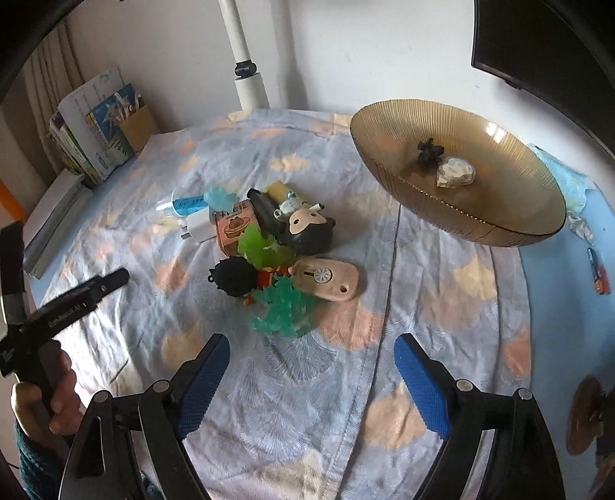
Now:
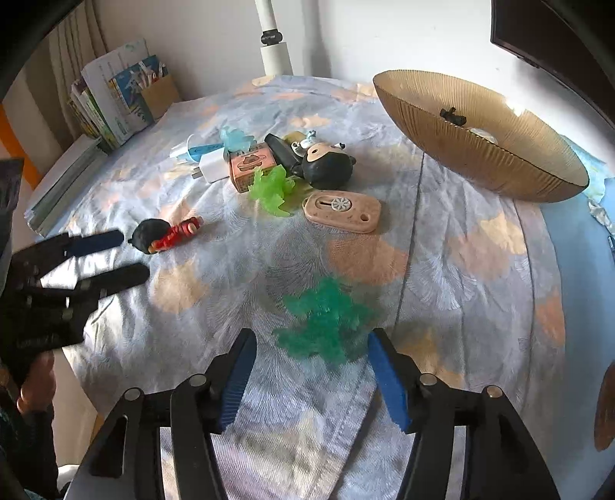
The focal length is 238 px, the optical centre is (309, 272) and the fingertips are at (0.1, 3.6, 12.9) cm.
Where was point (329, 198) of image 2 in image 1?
[311, 268]
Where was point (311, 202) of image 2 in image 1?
[296, 272]
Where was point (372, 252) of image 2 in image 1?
[353, 318]
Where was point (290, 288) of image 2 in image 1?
[285, 355]
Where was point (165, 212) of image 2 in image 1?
[161, 273]
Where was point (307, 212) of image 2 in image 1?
[293, 283]
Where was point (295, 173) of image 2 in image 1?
[279, 243]
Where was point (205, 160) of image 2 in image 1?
[192, 222]
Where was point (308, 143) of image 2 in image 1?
[289, 207]
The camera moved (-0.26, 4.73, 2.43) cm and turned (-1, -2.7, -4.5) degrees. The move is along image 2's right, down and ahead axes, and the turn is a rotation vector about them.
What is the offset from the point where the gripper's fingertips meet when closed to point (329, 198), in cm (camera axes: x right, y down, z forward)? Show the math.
In image 1: (311, 268)
Lens distortion: small
Without the rotation = (311, 268) rotated by (1, 2.7, 4.5) degrees = (323, 264)
Parallax in y = 264 - 198 = 66 px
Pixels from centre = 264 - 272 = -8 px
Depth = (focal length * move down - pixels from centre * move ahead) / parallax = (238 * 4.73 - (-8) * 2.43) / 66 = (1125.74 - (-19.44)) / 66 = 1145.18 / 66 = 17.4 cm
Right of the camera ≈ 1.5 cm
Down from the camera ≈ -5.6 cm
Offset = (right, down, depth) - fingertips = (1.5, -5.6, 17.4) - (0.1, 3.6, 12.9) = (1.4, -9.2, 4.5) cm
Would closing now pinch that exact spot? no
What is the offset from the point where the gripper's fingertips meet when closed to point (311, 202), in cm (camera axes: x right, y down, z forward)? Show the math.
In image 1: (296, 272)
Lens distortion: small
Without the rotation = (296, 272) rotated by (1, 2.7, 4.5) degrees = (307, 267)
Parallax in y = 267 - 202 = 65 px
Pixels from centre = 267 - 272 = -5 px
Depth = (focal length * move down - pixels from centre * move ahead) / parallax = (238 * 4.73 - (-5) * 2.43) / 65 = (1125.74 - (-12.15)) / 65 = 1137.89 / 65 = 17.5 cm
Right of the camera ≈ 0.1 cm
Down from the camera ≈ -5.4 cm
Offset = (right, down, depth) - fingertips = (0.1, -5.4, 17.5) - (0.1, 3.6, 12.9) = (0.0, -9.0, 4.6) cm
Would closing now pinch that exact spot? no
